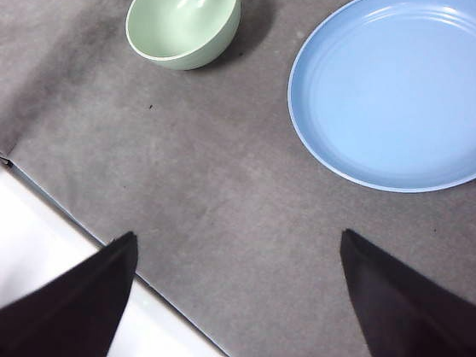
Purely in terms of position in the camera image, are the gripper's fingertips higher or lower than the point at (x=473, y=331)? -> Higher
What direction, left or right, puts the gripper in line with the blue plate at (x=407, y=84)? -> Right
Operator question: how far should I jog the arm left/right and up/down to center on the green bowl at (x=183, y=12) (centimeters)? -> Left: 6.8 cm, up: 5.9 cm
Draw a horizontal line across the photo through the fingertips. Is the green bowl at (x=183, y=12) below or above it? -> Above
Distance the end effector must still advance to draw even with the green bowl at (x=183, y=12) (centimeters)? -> 40.0 cm
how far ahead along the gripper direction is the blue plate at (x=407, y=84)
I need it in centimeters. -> 24.5 cm
